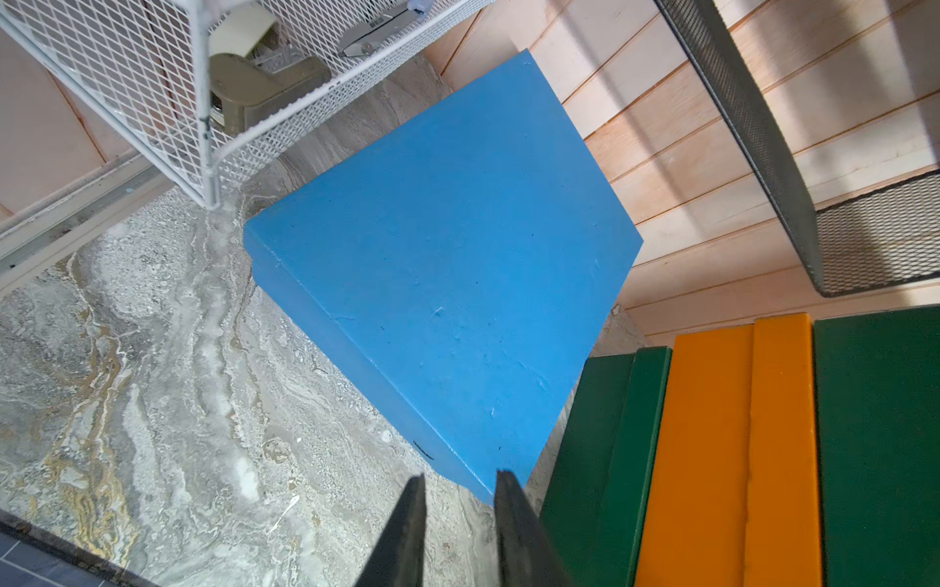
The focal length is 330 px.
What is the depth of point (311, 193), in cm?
20.3
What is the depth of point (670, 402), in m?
0.350
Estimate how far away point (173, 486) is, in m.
0.232
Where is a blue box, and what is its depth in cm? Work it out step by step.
Position in the image: (448, 258)
Opposite edges: (377, 142), (552, 427)
Apparent size = √((552 - 377)² + (427 - 142)²) = 334 px
True size ≈ 24.6 cm
Depth = focal length · true size / apparent size = 330 · 24.6 / 334 = 24.3 cm
